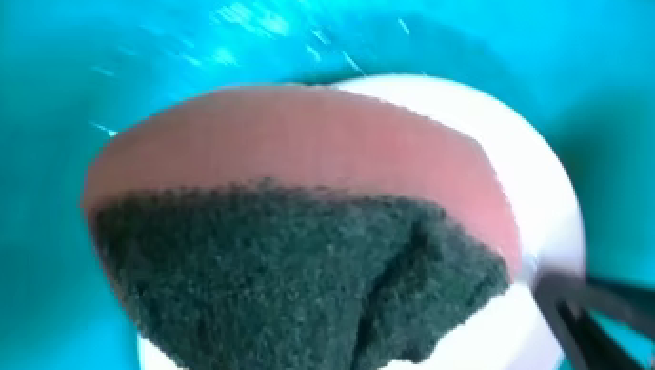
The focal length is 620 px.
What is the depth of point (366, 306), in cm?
7.4
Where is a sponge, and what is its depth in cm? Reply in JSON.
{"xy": [301, 222], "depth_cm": 6.6}
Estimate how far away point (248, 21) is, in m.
0.228
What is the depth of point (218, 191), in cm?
6.7
